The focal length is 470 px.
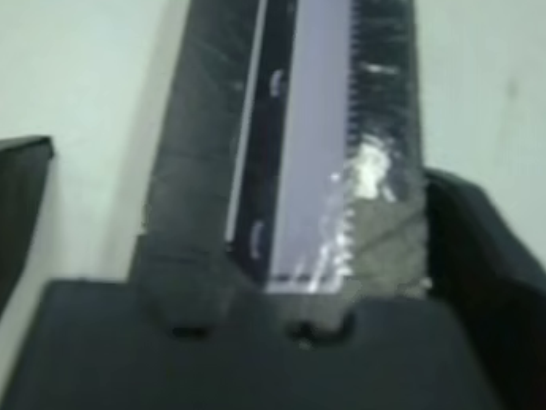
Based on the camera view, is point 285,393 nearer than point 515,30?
Yes

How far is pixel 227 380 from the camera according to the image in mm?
48

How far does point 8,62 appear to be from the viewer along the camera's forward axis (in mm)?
122

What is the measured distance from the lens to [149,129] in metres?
0.122

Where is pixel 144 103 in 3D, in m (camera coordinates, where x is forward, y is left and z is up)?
(0.125, 0.035, 0.028)

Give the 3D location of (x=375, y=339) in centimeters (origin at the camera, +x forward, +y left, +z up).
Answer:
(5.6, -1.2, -1.5)

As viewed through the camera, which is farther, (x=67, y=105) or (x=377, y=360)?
(x=67, y=105)

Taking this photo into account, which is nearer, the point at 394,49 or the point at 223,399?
the point at 223,399

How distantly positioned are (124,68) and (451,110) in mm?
94

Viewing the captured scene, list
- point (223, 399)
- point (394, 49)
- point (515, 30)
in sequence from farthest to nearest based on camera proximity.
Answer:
point (515, 30) > point (394, 49) > point (223, 399)

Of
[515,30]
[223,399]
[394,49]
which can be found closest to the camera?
[223,399]

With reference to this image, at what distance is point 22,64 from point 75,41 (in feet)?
0.052

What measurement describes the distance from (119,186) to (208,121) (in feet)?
0.125

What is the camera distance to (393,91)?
9.9cm

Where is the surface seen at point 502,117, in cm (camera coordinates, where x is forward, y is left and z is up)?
(14.3, -6.5, 2.5)

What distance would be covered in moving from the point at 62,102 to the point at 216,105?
55 mm

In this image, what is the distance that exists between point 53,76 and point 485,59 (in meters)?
0.128

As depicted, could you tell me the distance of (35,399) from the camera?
0.142ft

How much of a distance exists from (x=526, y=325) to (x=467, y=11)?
4.68 inches

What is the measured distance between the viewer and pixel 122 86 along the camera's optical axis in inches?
4.94

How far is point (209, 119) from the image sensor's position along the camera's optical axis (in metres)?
0.088

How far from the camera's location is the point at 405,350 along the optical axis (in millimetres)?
55

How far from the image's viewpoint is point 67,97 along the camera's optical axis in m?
0.121
